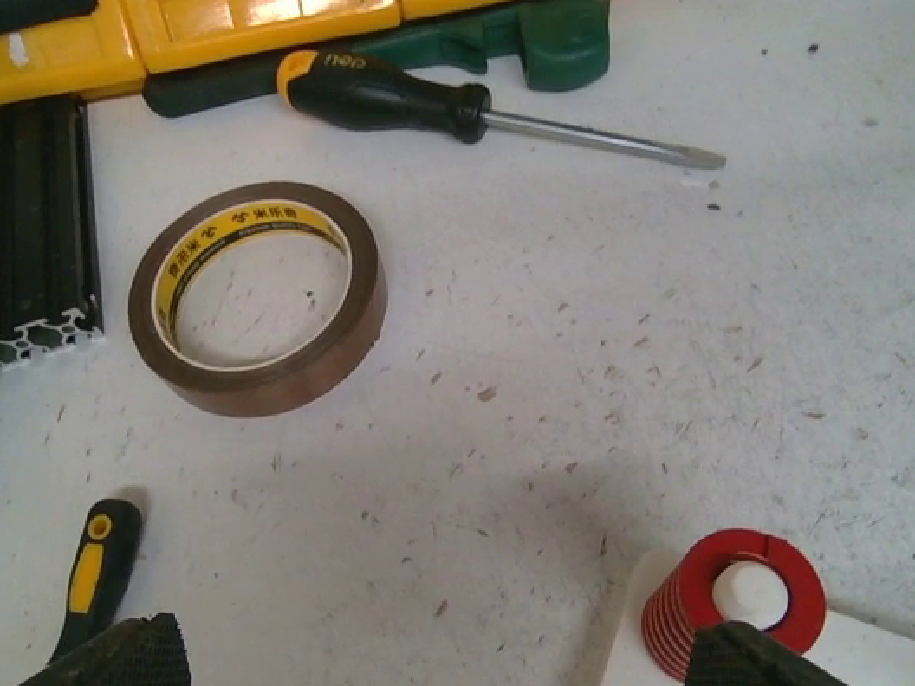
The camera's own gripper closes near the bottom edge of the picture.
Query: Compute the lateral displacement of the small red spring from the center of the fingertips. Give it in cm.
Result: 5.3 to the right
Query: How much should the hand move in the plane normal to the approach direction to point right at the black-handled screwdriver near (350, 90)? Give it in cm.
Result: 4.1 to the left, 7.6 up
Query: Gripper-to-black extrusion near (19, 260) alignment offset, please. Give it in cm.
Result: 17.8 to the left, 1.2 up
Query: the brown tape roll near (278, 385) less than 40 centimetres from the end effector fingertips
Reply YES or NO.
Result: YES.
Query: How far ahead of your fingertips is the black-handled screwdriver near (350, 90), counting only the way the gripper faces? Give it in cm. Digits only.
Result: 25.2
